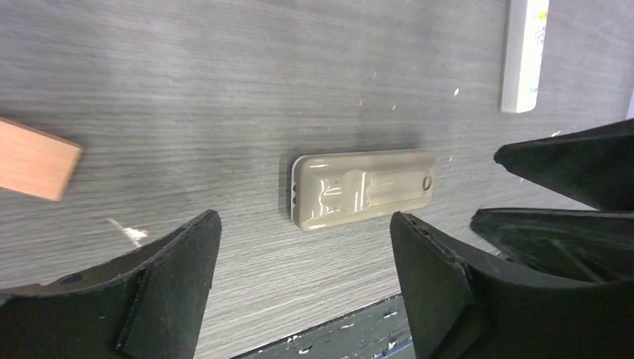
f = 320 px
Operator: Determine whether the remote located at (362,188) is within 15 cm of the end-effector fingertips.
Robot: Yes
